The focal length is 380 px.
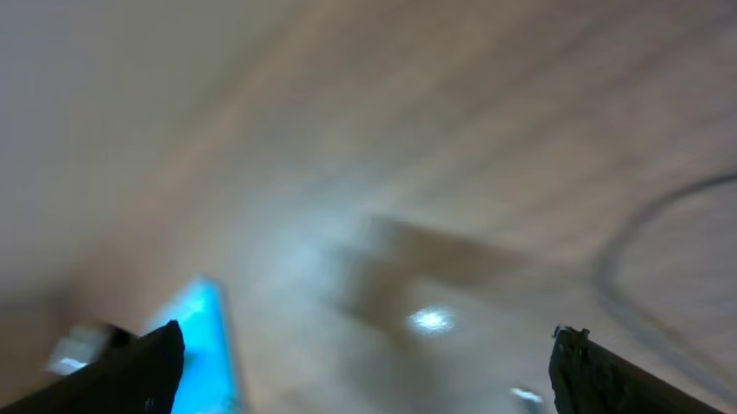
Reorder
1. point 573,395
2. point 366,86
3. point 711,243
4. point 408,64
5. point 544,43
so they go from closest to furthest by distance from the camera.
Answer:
1. point 573,395
2. point 711,243
3. point 544,43
4. point 408,64
5. point 366,86

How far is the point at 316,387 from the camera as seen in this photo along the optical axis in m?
0.456

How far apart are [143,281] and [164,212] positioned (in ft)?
0.433

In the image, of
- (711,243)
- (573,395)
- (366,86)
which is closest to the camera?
(573,395)

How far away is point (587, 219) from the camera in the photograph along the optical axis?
31.3cm

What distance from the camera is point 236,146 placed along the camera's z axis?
52.0 centimetres

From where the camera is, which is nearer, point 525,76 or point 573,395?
point 573,395

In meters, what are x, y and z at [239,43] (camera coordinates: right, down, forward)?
(-0.155, -0.198, 0.459)

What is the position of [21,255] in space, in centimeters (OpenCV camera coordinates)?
(-58.5, 8.2, 63.8)

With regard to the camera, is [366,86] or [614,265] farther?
[366,86]

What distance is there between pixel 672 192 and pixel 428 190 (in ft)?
0.638

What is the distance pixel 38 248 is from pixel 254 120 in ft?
1.553

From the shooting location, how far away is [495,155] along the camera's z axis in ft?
1.146

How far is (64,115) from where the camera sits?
431mm

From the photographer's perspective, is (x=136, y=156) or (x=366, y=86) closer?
(x=366, y=86)

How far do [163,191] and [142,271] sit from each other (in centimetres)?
14.9

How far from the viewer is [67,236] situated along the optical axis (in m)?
0.652

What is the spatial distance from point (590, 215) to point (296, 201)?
12.26 inches

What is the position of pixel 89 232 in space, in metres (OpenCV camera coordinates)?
(-0.499, 0.046, 0.676)

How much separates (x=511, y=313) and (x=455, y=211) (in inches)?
4.11

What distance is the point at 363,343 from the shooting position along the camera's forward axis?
42.1cm

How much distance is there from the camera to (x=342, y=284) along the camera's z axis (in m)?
0.436

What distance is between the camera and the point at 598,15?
1.008ft
